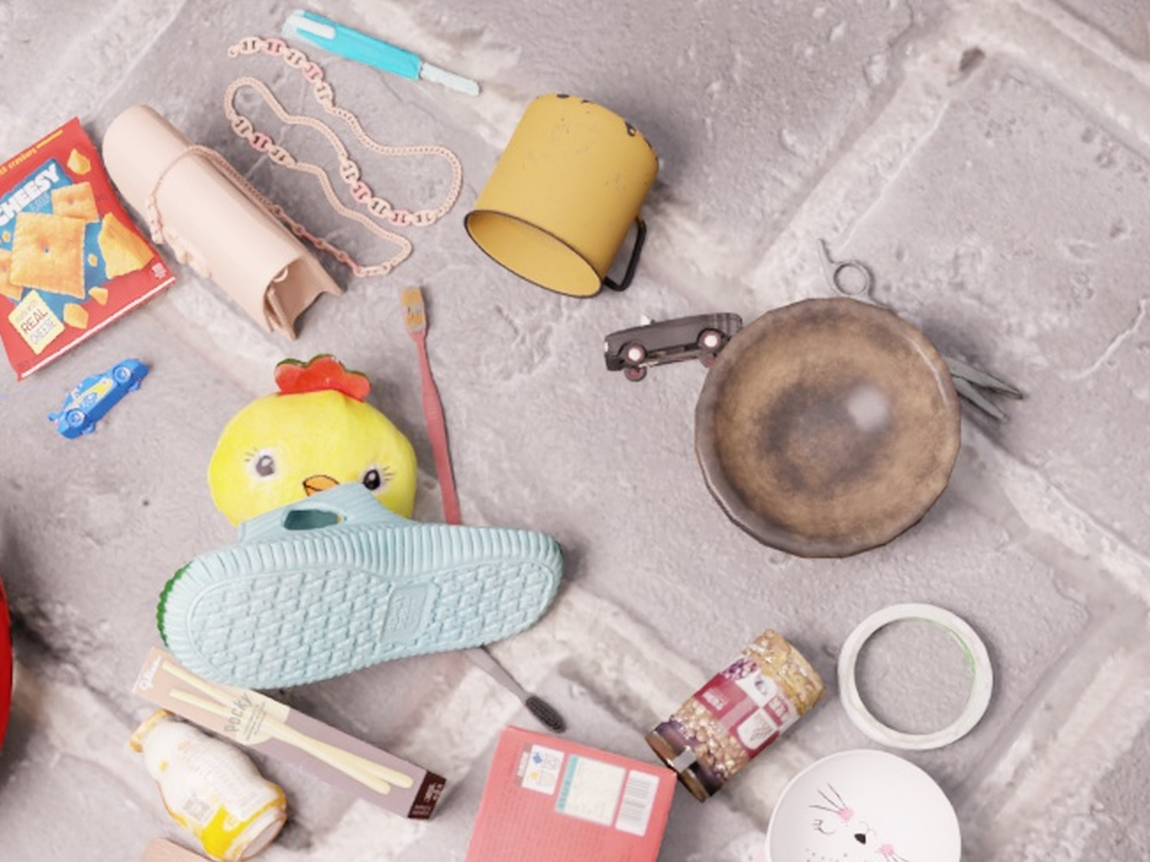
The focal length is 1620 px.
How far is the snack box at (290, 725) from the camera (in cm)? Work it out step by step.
Edges: (142, 668), (440, 803)
True size parallel to the image plane ≈ 20.7 cm
Size in pixels = √((440 - 142)² + (803 - 668)²) = 327 px
Depth = focal length × true size / size in pixels = 1620 × 20.7 / 327 = 102.6 cm
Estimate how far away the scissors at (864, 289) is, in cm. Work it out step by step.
Edges: (818, 240), (1014, 400)
True size parallel to the image plane ≈ 16.6 cm
Size in pixels = √((1014 - 818)² + (400 - 240)²) = 253 px
Depth = focal length × true size / size in pixels = 1620 × 16.6 / 253 = 106.3 cm
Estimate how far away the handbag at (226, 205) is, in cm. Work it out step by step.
Edges: (144, 105), (364, 277)
True size parallel to the image plane ≈ 18.4 cm
Size in pixels = √((364 - 144)² + (277 - 105)²) = 279 px
Depth = focal length × true size / size in pixels = 1620 × 18.4 / 279 = 106.8 cm
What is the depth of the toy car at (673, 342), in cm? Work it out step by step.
Edges: (603, 357), (742, 325)
True size parallel to the image plane ≈ 9.3 cm
Size in pixels = √((742 - 603)² + (357 - 325)²) = 143 px
Depth = focal length × true size / size in pixels = 1620 × 9.3 / 143 = 105.4 cm
